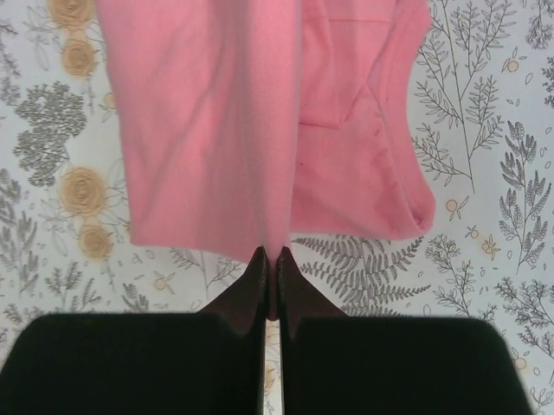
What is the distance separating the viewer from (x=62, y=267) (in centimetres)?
28.2

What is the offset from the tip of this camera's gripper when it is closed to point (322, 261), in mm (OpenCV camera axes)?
(36, 20, 115)

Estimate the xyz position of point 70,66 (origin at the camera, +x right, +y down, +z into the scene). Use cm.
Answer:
(-16.4, -11.5, 26.6)

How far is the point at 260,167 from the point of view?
0.134 metres

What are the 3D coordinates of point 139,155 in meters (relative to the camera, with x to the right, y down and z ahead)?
(-0.101, -0.041, 0.248)

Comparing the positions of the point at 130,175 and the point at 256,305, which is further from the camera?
the point at 130,175

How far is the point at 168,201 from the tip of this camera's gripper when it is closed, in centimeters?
12.5

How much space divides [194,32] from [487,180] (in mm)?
234

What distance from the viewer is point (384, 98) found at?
0.790ft

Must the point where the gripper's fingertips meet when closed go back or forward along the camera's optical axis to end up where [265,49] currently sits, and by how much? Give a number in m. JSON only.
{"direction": "back", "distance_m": 0.021}

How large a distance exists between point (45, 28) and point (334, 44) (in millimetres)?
226

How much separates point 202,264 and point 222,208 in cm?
6.5

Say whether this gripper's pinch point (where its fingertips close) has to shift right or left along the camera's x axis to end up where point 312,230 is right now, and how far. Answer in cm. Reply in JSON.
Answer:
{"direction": "right", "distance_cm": 2.8}

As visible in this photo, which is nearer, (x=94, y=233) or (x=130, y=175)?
(x=130, y=175)

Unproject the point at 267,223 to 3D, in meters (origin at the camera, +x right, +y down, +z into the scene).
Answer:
(-0.004, 0.005, 0.138)

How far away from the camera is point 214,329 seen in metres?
0.036

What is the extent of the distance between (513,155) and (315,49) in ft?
0.536

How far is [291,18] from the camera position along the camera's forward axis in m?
0.129

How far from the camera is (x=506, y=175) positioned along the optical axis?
24.8 centimetres

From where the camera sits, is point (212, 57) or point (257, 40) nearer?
point (257, 40)

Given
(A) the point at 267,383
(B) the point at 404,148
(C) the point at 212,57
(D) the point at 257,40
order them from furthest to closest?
1. (B) the point at 404,148
2. (C) the point at 212,57
3. (D) the point at 257,40
4. (A) the point at 267,383

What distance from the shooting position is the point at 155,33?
0.758 ft

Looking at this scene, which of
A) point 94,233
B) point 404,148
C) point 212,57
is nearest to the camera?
point 212,57

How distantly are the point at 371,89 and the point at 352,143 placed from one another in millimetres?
40

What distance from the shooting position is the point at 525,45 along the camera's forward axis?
239 mm

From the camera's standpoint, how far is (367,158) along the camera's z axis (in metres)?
0.243
